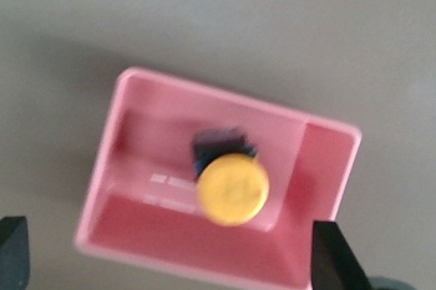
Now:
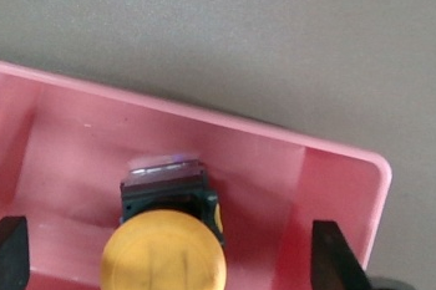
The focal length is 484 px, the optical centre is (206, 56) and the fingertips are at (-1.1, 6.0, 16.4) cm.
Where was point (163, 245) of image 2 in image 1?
[234, 174]
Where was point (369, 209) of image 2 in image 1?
[345, 160]
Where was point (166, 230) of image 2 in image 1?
[236, 166]
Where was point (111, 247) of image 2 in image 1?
[205, 175]
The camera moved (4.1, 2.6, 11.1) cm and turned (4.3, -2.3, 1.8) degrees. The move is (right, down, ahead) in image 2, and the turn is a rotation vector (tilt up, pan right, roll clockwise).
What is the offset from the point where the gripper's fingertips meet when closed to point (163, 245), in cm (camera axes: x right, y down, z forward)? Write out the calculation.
In image 1: (234, 174)
Lens distortion: small
With the camera's turn undone = (234, 174) rotated by (-4.3, 2.3, -1.8) degrees = (259, 212)
Disparity in x = 259 − 163 = 96 px
Pixels from centre = 259 − 206 = 53 px
Depth = (focal length × move right − pixels from centre × move ahead) / disparity = (484 × 4.1 − 53 × 11.1) / 96 = (1984.4 − 588.3) / 96 = 1396.1 / 96 = 14.5 cm
Right of the camera = (x − centre x) × depth / focal length = (163 − 206) × 14.5 / 484 = -1.3 cm
Down from the camera = (y − centre y) × depth / focal length = (245 − 56) × 14.5 / 484 = 5.7 cm
Offset = (right, down, depth) − fingertips = (-1.3, 5.7, 14.5) − (-1.1, 6.0, 16.4) = (-0.2, -0.3, -1.9) cm
If I closed now, would that point be between the fingertips? yes
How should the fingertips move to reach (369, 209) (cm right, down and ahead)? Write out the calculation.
In image 1: (345, 160)
Lens distortion: small, but there's too little parallax to triangulate reliably
Estimated depth ≈ 16.4 cm
Right of the camera = (x − centre x) × depth / focal length = (369 − 206) × 16.4 / 484 = 5.5 cm
Down from the camera = (y − centre y) × depth / focal length = (209 − 56) × 16.4 / 484 = 5.2 cm
Offset = (right, down, depth) − fingertips = (5.5, 5.2, 16.4) − (-1.1, 6.0, 16.4) = (6.6, -0.8, 0.0) cm
If I closed now, would that point be between the fingertips? no
